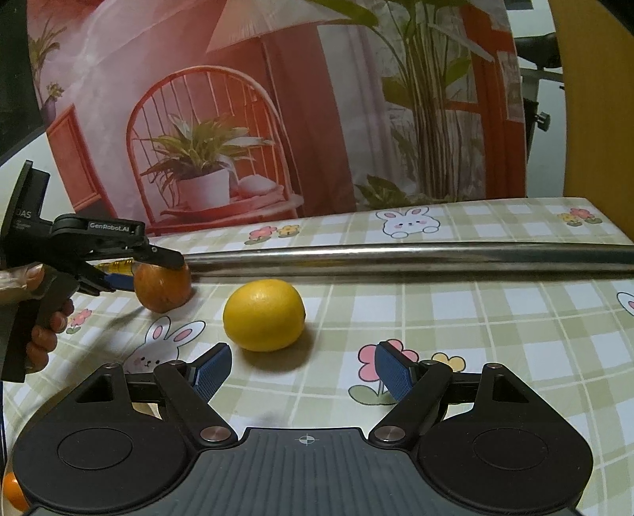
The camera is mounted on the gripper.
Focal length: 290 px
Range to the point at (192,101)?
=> approx. 51.9 centimetres
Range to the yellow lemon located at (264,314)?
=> approx. 19.7 centimetres
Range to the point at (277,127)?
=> approx. 53.8 centimetres
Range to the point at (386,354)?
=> approx. 12.4 centimetres
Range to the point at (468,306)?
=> approx. 20.8 centimetres
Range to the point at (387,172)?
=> approx. 55.5 centimetres
